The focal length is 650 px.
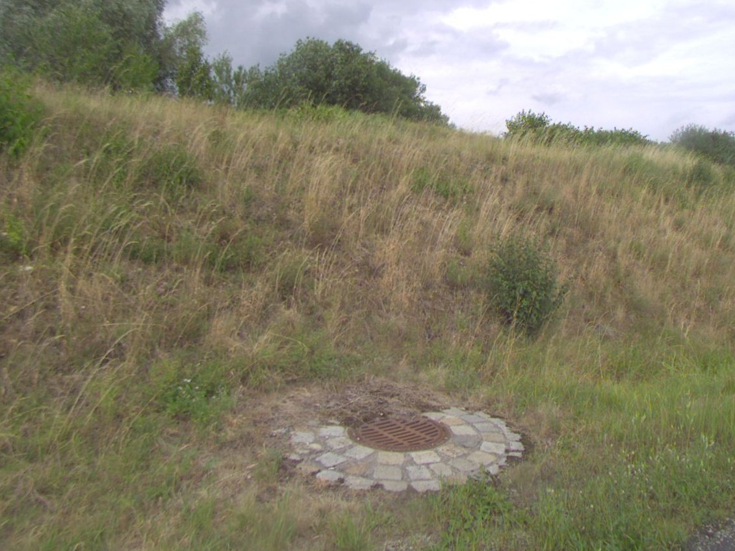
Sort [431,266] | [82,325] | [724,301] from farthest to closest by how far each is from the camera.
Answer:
[724,301] > [431,266] > [82,325]

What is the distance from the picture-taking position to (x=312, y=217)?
7948 mm

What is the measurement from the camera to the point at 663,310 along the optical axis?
10261 millimetres

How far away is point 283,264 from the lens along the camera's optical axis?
23.1ft

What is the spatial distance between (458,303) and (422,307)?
1.50 ft

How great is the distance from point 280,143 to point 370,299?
3398 mm

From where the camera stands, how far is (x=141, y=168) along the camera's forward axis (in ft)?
25.1

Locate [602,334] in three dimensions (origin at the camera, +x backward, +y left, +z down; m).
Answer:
(-8.03, -2.99, 0.72)

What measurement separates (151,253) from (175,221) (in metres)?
0.67

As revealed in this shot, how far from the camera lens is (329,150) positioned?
9.98 meters

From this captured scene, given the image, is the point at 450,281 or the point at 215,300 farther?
the point at 450,281

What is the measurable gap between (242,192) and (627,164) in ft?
42.3

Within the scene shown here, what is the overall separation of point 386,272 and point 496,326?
1.46 m

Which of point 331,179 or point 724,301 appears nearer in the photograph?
point 331,179

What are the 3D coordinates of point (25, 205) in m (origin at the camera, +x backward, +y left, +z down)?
(-6.49, 3.27, -0.66)

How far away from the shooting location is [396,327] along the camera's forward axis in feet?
23.0

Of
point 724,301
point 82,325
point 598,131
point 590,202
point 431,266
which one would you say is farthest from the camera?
point 598,131

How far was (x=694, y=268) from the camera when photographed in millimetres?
12663

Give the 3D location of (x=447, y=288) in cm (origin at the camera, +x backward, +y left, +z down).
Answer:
(-831, -105, 15)

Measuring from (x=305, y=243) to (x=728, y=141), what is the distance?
64.7 metres

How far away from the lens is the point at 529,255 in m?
9.42

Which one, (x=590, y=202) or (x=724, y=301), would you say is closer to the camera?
(x=724, y=301)

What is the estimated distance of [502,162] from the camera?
12751mm
